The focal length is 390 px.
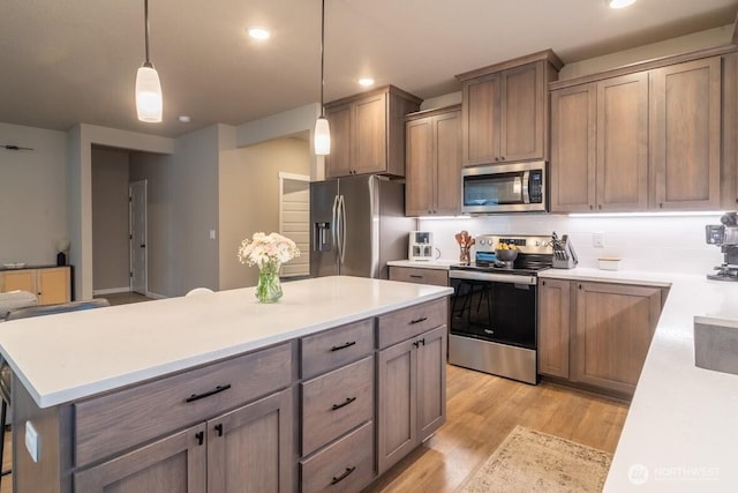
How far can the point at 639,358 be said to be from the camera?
2697mm

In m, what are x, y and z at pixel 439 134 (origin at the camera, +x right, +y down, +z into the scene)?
(0.71, -1.12, 3.95)

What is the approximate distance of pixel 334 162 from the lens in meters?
4.48

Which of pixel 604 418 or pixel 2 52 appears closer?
pixel 604 418

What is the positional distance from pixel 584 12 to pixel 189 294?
119 inches

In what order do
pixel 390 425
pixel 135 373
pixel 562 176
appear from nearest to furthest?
pixel 135 373
pixel 390 425
pixel 562 176

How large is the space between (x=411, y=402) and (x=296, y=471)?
0.74 metres

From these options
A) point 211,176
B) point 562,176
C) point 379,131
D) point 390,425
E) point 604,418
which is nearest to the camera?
point 390,425

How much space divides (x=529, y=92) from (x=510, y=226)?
1194mm

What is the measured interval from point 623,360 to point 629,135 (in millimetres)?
1636

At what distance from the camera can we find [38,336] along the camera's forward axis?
1321 millimetres

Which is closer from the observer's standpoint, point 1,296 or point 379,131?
point 1,296

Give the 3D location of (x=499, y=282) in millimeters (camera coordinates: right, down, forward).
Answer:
(1086, 297, 3268)

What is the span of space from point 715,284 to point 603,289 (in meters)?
0.61

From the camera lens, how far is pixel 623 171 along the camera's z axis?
2.95m

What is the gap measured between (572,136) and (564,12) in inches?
36.7

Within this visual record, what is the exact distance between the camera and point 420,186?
4.10 meters

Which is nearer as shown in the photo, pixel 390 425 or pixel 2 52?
pixel 390 425

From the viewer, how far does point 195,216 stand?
19.2 ft

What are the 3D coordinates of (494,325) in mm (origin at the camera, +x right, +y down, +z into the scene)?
(1059, 664, 3334)

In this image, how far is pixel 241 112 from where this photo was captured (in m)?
4.87

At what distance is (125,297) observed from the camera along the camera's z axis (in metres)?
7.01

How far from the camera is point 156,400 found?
1086 millimetres
